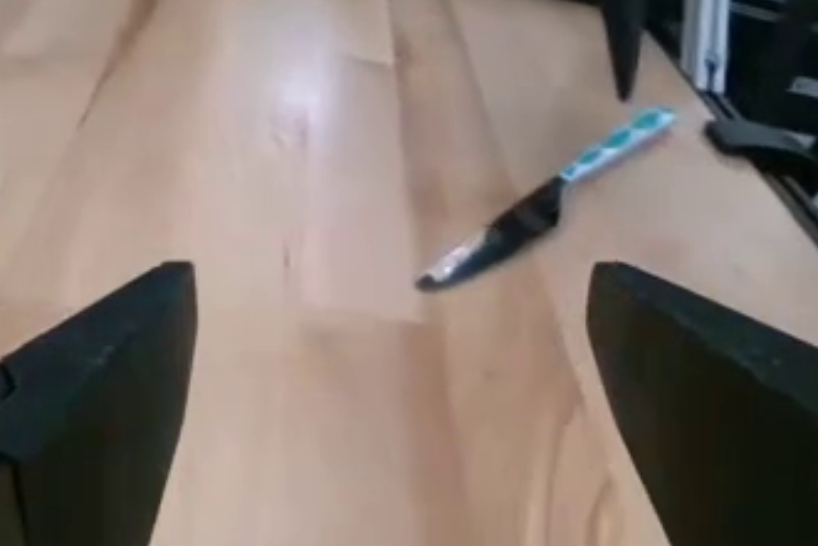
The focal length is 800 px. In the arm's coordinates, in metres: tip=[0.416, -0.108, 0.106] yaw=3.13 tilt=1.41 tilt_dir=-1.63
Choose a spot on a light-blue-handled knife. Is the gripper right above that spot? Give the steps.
Light-blue-handled knife: at (530, 218)
Going straight down, the gripper lands: below the picture
Error right in the picture ≈ 0.100 m
Error up in the picture ≈ 0.192 m
Picture right, in the arm's axes = (cos(yaw), sin(yaw)) = (cos(3.13), sin(3.13)) = (-1.000, 0.012)
Picture up, in the arm's axes = (-sin(yaw), cos(yaw)) = (-0.012, -1.000)
Move = error right × picture right + error up × picture up = 0.100 × (-1.000, 0.012) + 0.192 × (-0.012, -1.000) = (-0.102, -0.191) m
New position = tip + move = (0.416, -0.108) + (-0.102, -0.191) = (0.314, -0.299) m
Distance to move = √((-0.102)² + (-0.191)²) = 0.217 m
Lined up (within 0.02 m)? 0.217 ≥ 0.02, so no
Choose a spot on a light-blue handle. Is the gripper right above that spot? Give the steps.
Light-blue handle: at (656, 119)
Going straight down, the gripper lands: below the picture
Error right in the picture ≈ 0.188 m
Error up in the picture ≈ 0.293 m
Picture right, in the arm's axes = (cos(yaw), sin(yaw)) = (cos(3.13), sin(3.13)) = (-1.000, 0.012)
Picture up, in the arm's axes = (-sin(yaw), cos(yaw)) = (-0.012, -1.000)
Move = error right × picture right + error up × picture up = 0.188 × (-1.000, 0.012) + 0.293 × (-0.012, -1.000) = (-0.192, -0.291) m
New position = tip + move = (0.416, -0.108) + (-0.192, -0.291) = (0.224, -0.399) m
Distance to move = √((-0.192)² + (-0.291)²) = 0.349 m
Lined up (within 0.02 m)? 0.349 ≥ 0.02, so no
